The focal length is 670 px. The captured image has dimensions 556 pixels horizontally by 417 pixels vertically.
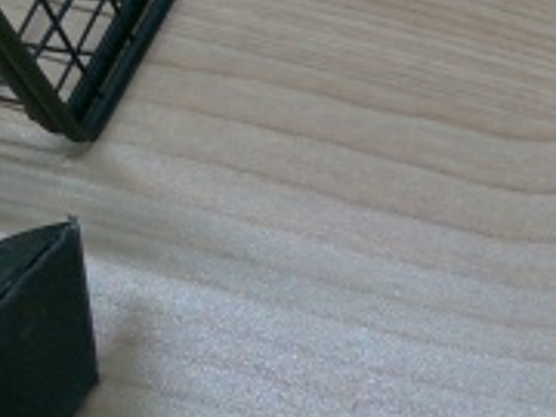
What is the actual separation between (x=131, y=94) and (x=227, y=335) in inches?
1.87

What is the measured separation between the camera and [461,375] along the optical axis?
0.093 m

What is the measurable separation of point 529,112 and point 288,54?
0.044 meters

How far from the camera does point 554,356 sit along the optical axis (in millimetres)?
93

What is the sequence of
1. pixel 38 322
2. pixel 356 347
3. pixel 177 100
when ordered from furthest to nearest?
pixel 177 100
pixel 356 347
pixel 38 322

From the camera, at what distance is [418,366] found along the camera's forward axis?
0.310 ft

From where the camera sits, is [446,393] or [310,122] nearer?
[446,393]

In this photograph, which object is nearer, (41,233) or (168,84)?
(41,233)

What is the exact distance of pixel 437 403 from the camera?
0.302ft

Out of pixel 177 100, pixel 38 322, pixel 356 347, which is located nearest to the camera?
pixel 38 322

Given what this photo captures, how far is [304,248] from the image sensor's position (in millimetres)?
105

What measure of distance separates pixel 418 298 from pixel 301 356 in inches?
0.76

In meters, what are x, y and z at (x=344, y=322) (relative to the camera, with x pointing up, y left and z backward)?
(-0.017, -0.010, -0.099)

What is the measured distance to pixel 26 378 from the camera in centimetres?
7.4

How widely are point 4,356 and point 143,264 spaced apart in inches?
1.48

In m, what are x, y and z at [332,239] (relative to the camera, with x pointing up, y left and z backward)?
(-0.005, -0.009, -0.105)

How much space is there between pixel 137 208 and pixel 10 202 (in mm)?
21

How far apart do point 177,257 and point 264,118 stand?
28mm

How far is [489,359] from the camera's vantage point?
0.307 feet

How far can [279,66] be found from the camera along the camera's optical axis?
12.1 cm

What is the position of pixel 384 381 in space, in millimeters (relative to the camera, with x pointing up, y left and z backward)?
(-25, -15, -94)

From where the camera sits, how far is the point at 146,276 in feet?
0.346
